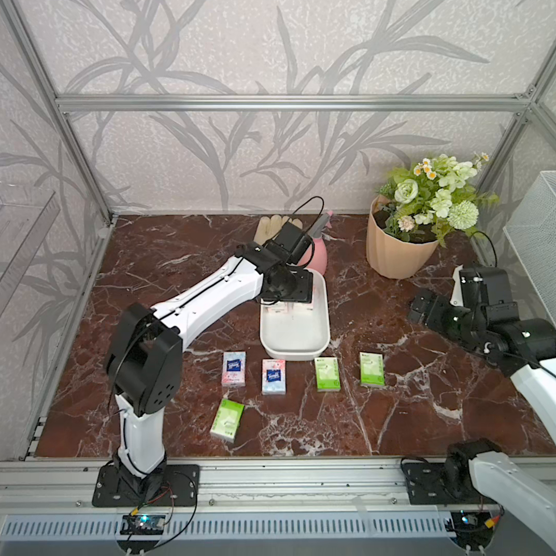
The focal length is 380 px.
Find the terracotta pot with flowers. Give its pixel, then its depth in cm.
(420, 205), 87.5 cm
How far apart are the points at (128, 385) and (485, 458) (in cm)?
58.7
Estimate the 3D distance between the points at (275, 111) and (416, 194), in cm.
42.1
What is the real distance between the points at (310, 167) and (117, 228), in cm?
63.2
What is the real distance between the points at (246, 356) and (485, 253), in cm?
81.3
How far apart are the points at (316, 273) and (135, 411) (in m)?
0.601
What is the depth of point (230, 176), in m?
1.167
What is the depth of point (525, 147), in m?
1.015
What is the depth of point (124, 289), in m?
1.047
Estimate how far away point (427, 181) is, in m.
0.883
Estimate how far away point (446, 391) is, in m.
0.874
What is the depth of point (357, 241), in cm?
115.9
